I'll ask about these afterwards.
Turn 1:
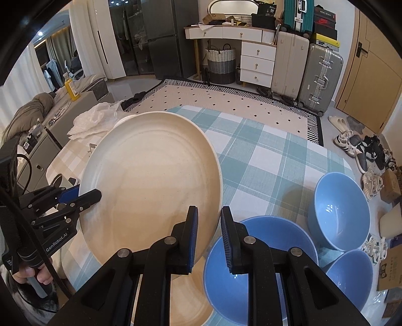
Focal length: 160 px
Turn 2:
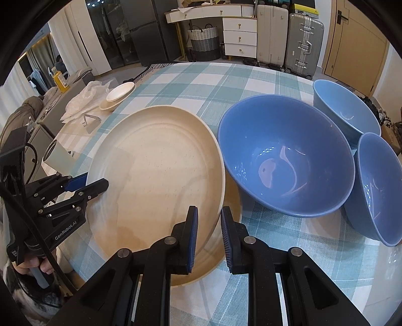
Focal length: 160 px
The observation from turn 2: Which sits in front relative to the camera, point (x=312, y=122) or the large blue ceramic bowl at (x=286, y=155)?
Point (x=312, y=122)
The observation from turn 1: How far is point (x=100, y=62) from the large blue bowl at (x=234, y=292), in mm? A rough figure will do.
About 4028 mm
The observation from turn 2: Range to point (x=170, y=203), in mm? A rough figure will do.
About 153 mm
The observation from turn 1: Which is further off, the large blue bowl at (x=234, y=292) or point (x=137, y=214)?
The large blue bowl at (x=234, y=292)
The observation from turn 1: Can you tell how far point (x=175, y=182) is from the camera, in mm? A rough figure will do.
About 164 mm
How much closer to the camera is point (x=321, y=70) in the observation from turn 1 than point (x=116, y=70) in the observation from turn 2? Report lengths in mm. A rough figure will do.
1134 mm
